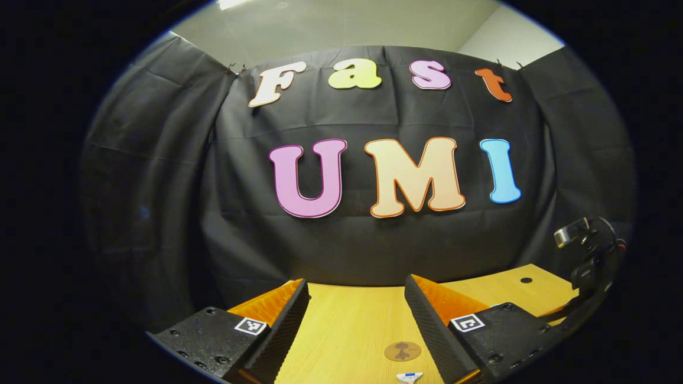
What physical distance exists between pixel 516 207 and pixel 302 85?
1120 mm

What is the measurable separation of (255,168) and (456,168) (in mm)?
773

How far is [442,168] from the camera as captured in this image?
0.591 metres

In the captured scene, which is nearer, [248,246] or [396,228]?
[396,228]

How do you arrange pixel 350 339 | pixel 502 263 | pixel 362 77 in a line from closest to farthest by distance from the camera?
pixel 350 339, pixel 502 263, pixel 362 77

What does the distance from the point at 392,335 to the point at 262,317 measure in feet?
1.427

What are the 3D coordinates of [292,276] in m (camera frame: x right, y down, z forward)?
(-0.210, 0.393, 0.690)

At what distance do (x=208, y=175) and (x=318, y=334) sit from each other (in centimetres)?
84.6

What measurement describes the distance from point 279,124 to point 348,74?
407 millimetres

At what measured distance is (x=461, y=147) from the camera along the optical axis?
58.2 cm

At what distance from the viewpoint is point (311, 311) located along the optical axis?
46.7 centimetres

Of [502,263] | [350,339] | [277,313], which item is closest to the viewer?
[277,313]

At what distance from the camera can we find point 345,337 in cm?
33.8

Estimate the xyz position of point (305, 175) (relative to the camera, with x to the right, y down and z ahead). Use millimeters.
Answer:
(-131, -67, 670)

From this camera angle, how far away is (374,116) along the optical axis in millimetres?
659

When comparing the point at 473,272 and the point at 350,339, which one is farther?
the point at 473,272

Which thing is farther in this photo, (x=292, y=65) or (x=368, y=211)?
(x=292, y=65)

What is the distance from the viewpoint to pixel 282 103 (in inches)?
29.47

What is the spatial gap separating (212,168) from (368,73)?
869mm

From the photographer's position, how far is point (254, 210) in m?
0.698

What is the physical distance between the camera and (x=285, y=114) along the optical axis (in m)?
0.732

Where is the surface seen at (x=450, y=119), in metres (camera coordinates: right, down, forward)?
(0.419, -0.328, 0.602)

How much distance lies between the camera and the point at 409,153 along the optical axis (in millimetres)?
617
